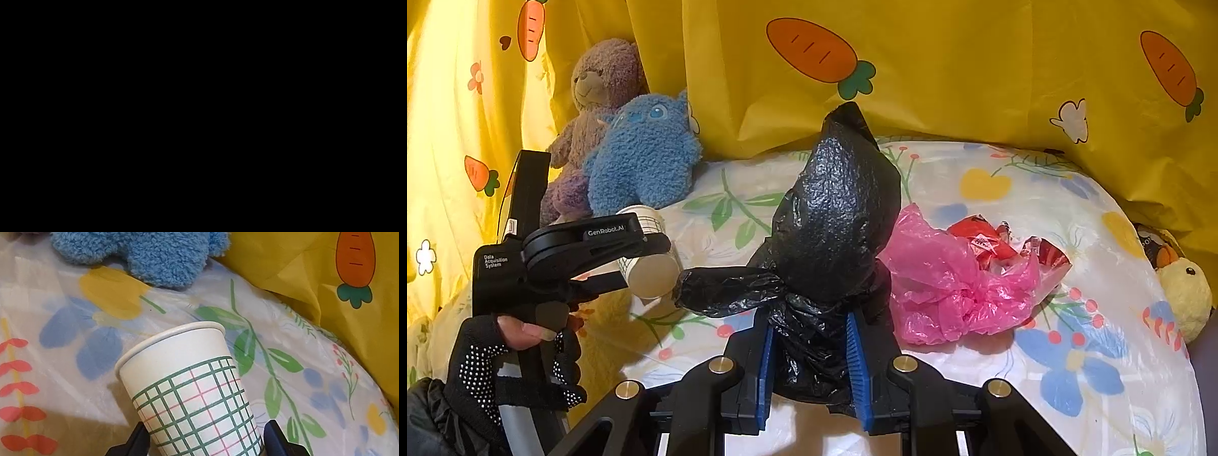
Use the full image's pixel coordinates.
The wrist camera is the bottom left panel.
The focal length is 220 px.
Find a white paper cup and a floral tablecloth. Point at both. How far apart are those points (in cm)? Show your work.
White paper cup: at (191, 405), depth: about 9.2 cm
Floral tablecloth: at (29, 344), depth: about 11.2 cm
Offset in the image plane: about 11.8 cm
Depth offset = 11.2 - 9.2 = 2.0 cm
Distance = sqrt(offset in the image plane^2 + depth offset^2) = sqrt(11.8^2 + 2.0^2) = 12.0 cm
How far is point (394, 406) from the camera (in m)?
0.343
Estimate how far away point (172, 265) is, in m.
0.184
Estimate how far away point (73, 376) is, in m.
0.121
